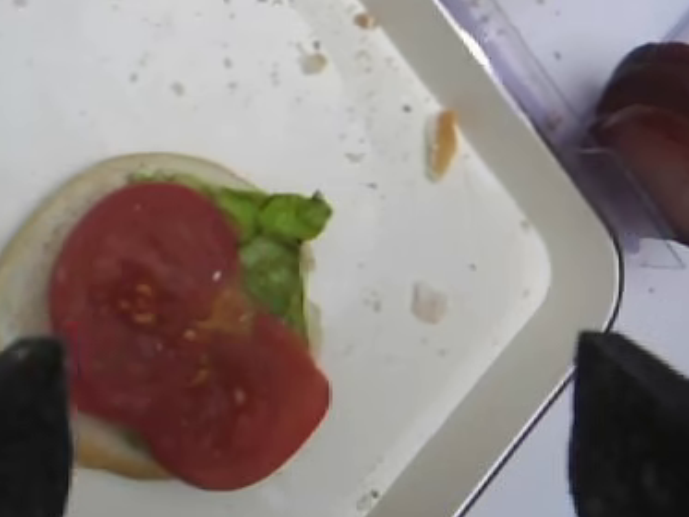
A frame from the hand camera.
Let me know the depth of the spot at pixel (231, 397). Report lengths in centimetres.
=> Looks like 23.9 cm.
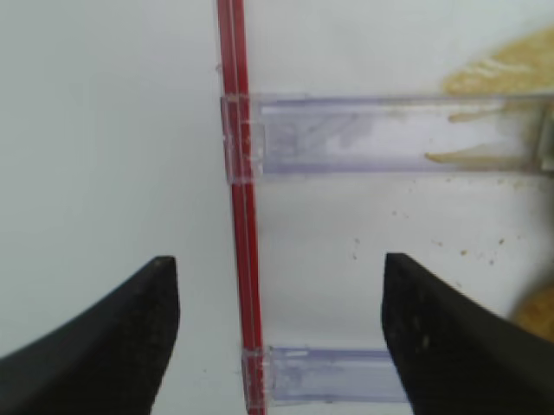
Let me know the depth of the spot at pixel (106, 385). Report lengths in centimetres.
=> Looks like 7.4 cm.
